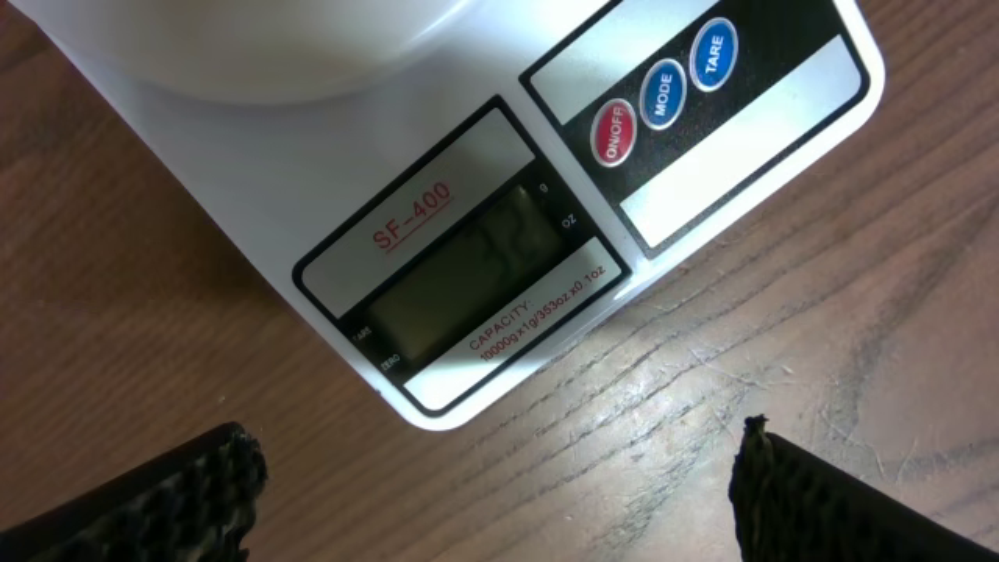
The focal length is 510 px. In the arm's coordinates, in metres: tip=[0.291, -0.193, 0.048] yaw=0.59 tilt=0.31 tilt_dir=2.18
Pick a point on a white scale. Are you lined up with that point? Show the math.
White scale: pixel (453, 281)
Spot straight below the gripper: (500, 381)
Error right in the picture ~ -0.012 m
Error up in the picture ~ 0.029 m
Picture right, in the arm's axes = (cos(yaw), sin(yaw)) = (cos(0.59), sin(0.59)) = (0.831, 0.556)
Picture up, in the arm's axes = (-sin(yaw), cos(yaw)) = (-0.556, 0.831)
Move = error right * picture right + error up * picture up = -0.012 * (0.831, 0.556) + 0.029 * (-0.556, 0.831) = (-0.026, 0.017) m
Target = tip + move = (0.291, -0.193) + (-0.026, 0.017) = (0.265, -0.176) m
Length of the move = sqrt((-0.026)**2 + 0.017**2) = 0.031 m
Lined up (within 0.02 m)? 0.031 >= 0.02, so no
